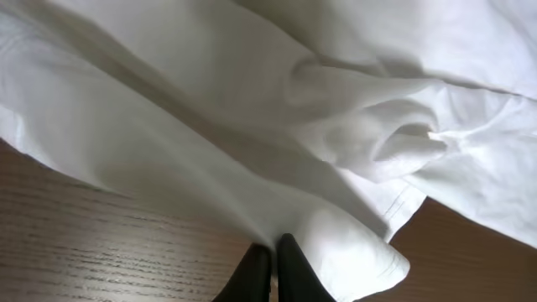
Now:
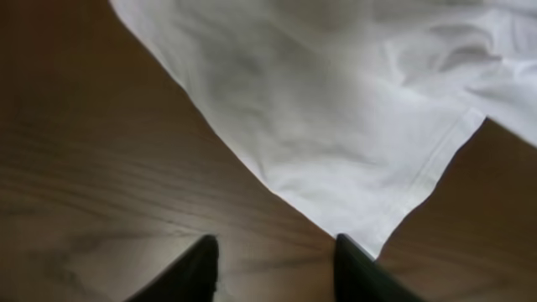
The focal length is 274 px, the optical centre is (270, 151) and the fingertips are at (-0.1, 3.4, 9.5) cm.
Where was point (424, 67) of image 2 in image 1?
[359, 150]
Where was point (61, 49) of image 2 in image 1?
out of view
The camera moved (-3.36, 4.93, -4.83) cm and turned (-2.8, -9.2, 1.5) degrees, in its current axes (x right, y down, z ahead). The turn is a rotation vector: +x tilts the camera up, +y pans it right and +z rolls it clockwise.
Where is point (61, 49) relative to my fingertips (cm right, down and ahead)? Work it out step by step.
Same point in image 1: out of view, so can't triangulate
Estimated depth ≈ 16.9 cm
Right of the camera ≈ -13.1 cm
Down from the camera ≈ -6.4 cm
From the fingertips = (right, down, depth) - fingertips = (-13.1, -6.4, 16.9) - (-0.1, 3.4, 9.5) = (-13.0, -9.8, 7.4) cm
Would the fingertips close on that exact spot? no
